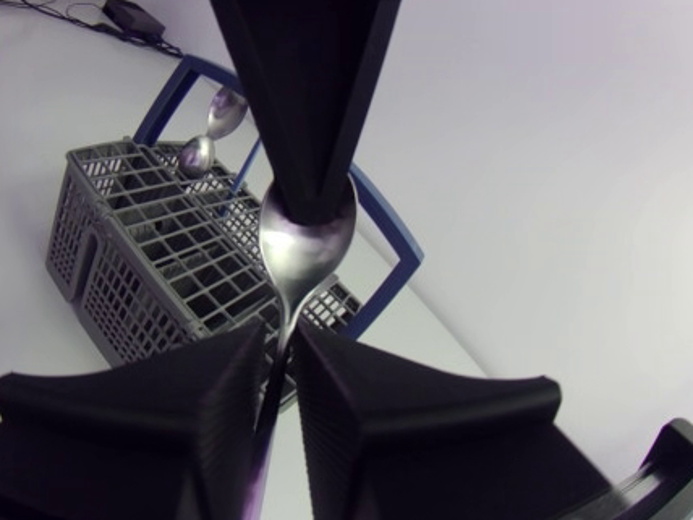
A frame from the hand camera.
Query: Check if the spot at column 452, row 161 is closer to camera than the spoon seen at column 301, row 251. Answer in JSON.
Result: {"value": false}
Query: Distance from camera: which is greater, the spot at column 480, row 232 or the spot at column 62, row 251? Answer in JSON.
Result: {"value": "spot at column 480, row 232"}
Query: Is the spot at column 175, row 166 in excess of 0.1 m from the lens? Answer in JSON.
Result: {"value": true}
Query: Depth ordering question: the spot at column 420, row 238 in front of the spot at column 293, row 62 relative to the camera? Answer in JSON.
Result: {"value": false}
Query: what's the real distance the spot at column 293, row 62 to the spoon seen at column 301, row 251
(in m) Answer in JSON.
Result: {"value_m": 0.054}
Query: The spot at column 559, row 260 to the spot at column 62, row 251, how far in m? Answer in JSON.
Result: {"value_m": 0.737}
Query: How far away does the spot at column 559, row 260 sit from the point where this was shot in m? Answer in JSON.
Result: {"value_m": 0.618}
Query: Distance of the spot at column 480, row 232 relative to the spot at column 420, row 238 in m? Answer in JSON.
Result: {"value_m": 0.120}
